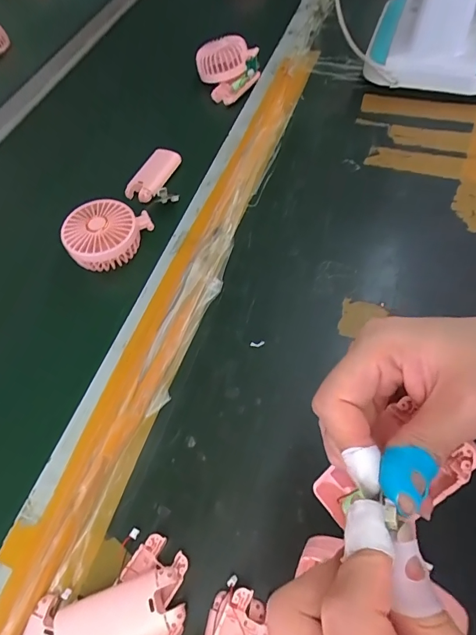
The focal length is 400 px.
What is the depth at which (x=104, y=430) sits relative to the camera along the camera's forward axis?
38.5cm

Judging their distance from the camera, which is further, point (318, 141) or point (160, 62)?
point (160, 62)

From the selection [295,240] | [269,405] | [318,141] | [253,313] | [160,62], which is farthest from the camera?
[160,62]

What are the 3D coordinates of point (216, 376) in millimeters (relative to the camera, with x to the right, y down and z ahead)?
(-23, 63, 433)

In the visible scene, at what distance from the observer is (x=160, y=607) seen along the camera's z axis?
0.31 meters

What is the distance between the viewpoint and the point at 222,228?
531 mm

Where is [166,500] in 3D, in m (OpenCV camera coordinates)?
(-0.066, 0.169, 0.371)

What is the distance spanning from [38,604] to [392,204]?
0.57 meters

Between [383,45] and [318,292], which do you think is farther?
[383,45]

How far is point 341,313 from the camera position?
0.46 m

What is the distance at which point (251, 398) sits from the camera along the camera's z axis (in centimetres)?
41.7

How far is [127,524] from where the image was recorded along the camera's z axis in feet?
1.20

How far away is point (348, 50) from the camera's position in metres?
0.63

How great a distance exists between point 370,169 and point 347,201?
5.9 centimetres

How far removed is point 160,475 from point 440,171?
51.4 cm

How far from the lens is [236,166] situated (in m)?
0.55

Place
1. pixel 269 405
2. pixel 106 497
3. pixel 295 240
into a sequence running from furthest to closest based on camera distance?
pixel 295 240 > pixel 269 405 > pixel 106 497

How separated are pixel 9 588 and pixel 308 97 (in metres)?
0.73

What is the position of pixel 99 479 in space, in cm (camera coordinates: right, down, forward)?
(-12.9, 15.1, 37.3)

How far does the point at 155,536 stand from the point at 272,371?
191mm

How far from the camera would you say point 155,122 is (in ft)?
2.50

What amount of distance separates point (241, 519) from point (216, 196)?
39.4 cm
